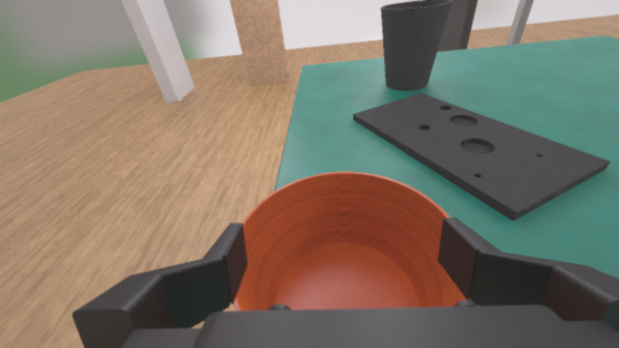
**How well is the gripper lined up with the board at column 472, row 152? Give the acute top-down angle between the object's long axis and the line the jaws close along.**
approx. 65°

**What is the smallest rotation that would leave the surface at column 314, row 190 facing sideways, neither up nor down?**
approx. 7°

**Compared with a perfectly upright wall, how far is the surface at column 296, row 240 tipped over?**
approx. 16°

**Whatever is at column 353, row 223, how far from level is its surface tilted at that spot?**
approx. 74°

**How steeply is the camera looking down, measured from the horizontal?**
approx. 36°

